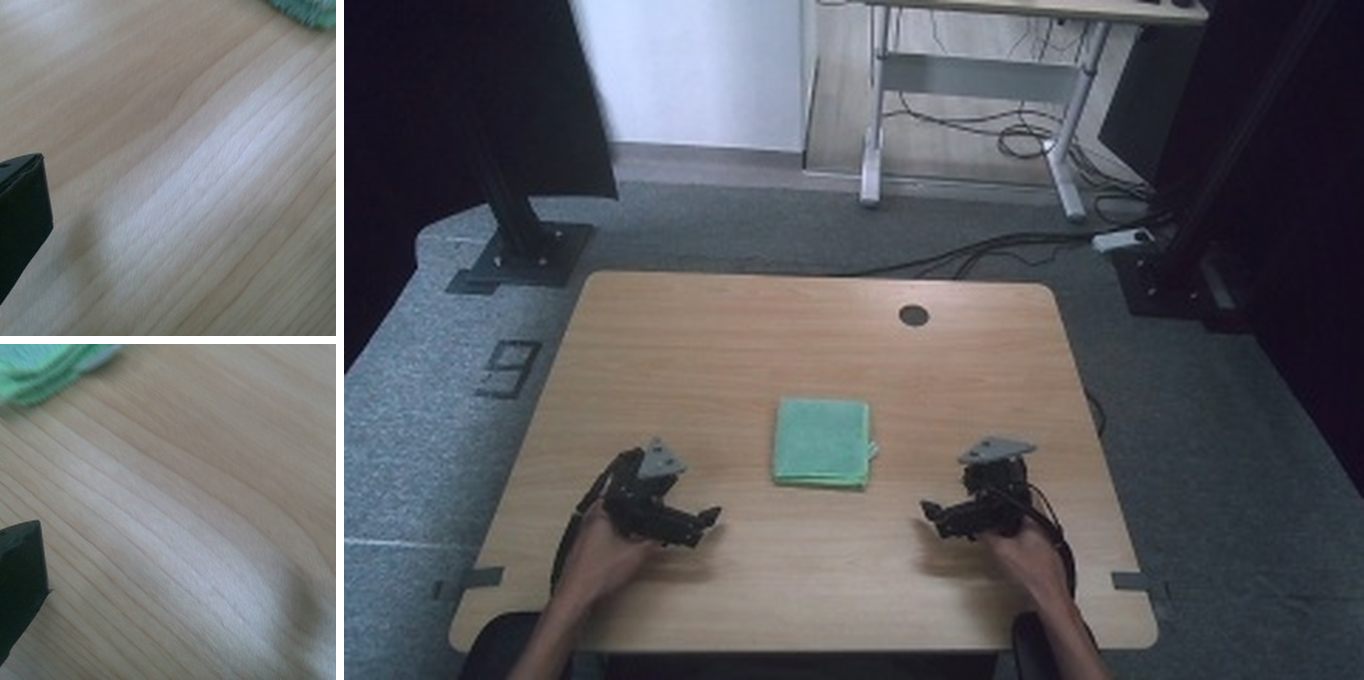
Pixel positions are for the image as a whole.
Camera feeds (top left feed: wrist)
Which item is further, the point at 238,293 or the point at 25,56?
the point at 25,56

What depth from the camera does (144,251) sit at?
0.351 feet

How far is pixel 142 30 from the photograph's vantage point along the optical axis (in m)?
0.150

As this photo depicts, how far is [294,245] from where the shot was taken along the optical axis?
10.4cm

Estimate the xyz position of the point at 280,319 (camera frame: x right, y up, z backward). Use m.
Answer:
(0.036, -0.049, -0.095)

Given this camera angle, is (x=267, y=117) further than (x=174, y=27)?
No

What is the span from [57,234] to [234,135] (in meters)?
0.077

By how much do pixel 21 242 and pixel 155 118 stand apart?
72mm

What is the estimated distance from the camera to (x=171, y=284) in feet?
0.334

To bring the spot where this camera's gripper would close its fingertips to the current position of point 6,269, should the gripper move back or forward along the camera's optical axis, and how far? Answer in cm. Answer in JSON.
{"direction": "back", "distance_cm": 3.9}

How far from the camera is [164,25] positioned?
0.492ft

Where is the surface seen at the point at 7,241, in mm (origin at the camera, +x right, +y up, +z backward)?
(-37, -17, -72)

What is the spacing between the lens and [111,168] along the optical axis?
12.0 centimetres

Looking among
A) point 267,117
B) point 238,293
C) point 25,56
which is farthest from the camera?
point 25,56

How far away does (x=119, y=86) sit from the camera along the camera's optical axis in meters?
0.136

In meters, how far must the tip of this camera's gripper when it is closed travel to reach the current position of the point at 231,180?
0.011

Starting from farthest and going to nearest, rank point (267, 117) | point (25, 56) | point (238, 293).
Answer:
point (25, 56) > point (267, 117) > point (238, 293)

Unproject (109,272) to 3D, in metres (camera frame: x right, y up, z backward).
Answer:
(-0.020, -0.036, -0.105)

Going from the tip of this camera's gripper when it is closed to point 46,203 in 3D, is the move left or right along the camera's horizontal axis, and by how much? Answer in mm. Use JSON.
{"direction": "left", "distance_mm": 49}

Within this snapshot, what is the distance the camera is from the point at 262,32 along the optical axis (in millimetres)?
144

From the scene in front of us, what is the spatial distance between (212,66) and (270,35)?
35 mm

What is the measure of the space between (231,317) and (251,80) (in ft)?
0.314

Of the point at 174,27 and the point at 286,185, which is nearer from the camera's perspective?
the point at 286,185

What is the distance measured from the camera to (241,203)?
0.111 metres

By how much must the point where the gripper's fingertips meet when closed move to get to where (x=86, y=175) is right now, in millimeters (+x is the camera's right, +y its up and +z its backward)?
(-46, -1, -9)

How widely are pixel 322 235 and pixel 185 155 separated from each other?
0.058m

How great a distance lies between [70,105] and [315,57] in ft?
0.370
